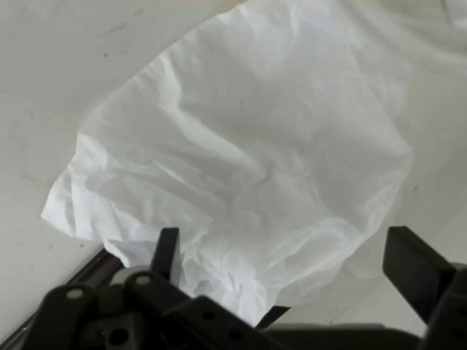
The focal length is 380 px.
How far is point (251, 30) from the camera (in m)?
0.158
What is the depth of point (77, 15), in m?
0.139
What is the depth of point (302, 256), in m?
0.178
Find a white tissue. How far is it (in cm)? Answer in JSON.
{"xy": [243, 149], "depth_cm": 17.7}
